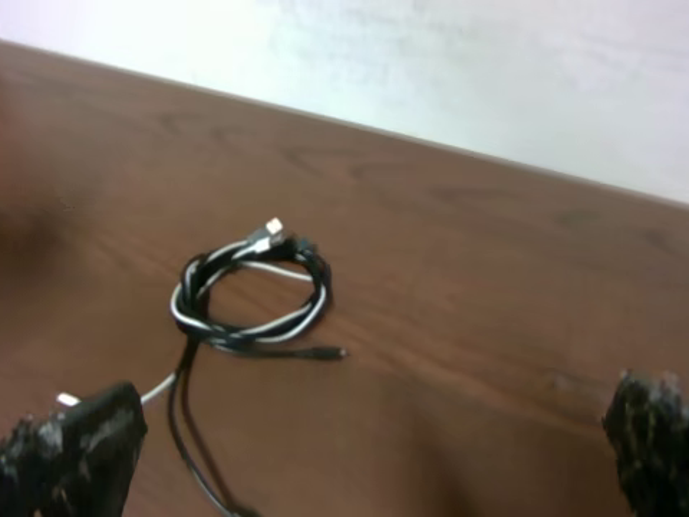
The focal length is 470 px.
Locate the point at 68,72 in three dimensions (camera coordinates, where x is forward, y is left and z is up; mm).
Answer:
(759, 441, 298)

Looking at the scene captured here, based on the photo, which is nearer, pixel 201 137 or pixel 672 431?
pixel 672 431

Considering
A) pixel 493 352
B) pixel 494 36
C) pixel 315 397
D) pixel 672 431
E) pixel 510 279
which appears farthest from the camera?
pixel 494 36

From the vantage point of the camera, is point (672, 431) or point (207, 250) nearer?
point (672, 431)

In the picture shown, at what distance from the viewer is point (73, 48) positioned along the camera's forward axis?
0.79 metres

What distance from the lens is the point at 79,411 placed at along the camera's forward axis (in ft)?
0.27

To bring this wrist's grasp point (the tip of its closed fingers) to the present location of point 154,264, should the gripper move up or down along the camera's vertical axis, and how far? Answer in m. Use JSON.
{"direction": "up", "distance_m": 0.029}

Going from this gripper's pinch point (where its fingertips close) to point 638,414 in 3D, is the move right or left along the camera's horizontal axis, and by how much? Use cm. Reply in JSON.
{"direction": "right", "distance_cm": 4.7}

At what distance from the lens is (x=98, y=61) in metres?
0.78

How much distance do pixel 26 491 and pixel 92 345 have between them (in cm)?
33.6

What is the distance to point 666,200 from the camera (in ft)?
1.69

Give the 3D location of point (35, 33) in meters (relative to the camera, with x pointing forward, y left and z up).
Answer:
(0.807, 0.524, 0.382)

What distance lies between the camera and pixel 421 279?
421mm

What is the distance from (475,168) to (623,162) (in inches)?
6.58

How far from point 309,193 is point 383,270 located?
5.63 inches

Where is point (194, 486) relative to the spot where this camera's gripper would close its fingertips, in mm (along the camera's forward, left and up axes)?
(194, 96, -105)

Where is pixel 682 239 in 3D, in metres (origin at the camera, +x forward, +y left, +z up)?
(0.466, -0.353, 0.020)

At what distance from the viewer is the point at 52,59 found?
0.80 meters

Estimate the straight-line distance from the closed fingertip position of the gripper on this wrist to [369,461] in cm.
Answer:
22.6

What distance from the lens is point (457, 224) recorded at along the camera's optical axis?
47.9 centimetres

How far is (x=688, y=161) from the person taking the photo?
489mm

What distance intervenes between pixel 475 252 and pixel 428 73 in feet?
0.80

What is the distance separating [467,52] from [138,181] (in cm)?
39.9

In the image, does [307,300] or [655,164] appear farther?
[655,164]

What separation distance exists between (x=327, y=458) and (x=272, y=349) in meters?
0.10

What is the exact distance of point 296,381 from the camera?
1.127 ft

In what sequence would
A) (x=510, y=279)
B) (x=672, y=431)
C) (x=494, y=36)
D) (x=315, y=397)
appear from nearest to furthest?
(x=672, y=431) → (x=315, y=397) → (x=510, y=279) → (x=494, y=36)
